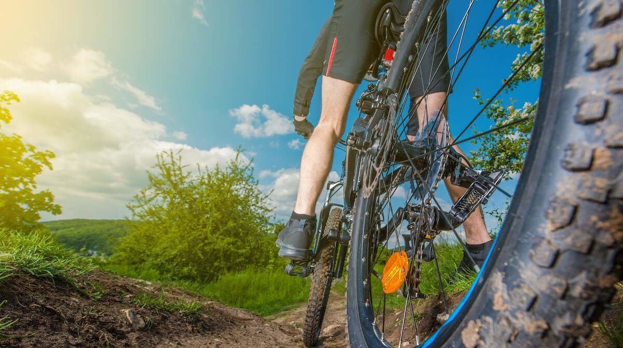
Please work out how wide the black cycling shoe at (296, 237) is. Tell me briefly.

Around 0.13 metres across.

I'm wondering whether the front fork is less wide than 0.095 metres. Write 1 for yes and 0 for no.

0

